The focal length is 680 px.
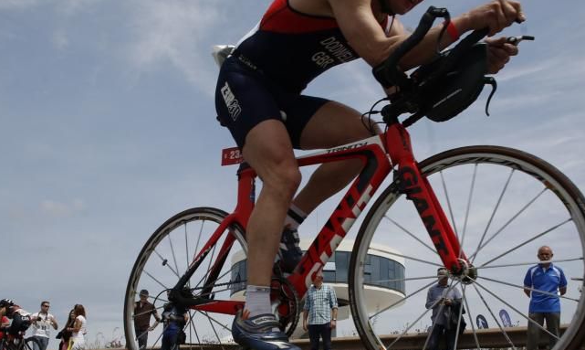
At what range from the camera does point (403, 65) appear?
2.89m

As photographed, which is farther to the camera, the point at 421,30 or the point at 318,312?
the point at 318,312

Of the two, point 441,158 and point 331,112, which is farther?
point 331,112

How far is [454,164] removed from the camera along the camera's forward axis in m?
3.00

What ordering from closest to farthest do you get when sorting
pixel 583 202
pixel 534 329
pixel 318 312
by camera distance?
1. pixel 583 202
2. pixel 534 329
3. pixel 318 312

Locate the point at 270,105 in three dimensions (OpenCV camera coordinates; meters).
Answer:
(-0.11, -0.34, 3.36)

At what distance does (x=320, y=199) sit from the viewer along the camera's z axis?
141 inches

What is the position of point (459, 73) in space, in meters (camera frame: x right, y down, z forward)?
(0.69, -0.42, 2.87)

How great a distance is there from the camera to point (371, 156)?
127 inches

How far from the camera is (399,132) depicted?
3126 mm

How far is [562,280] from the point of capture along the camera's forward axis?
8.69ft

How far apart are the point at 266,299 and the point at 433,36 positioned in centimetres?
135

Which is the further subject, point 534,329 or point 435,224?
point 534,329

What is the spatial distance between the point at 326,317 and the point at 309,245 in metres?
7.85

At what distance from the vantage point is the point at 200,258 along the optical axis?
12.7 feet

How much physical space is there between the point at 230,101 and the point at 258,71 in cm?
21

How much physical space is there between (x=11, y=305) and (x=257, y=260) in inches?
521

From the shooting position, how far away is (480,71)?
281 cm

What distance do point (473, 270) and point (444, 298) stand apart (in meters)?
0.16

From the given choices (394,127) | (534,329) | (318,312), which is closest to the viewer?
(394,127)

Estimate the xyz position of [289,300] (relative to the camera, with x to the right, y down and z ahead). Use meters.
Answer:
(-0.01, 0.61, 3.29)

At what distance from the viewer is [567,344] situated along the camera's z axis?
2441 millimetres

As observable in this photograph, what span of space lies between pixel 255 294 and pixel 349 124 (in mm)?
1007
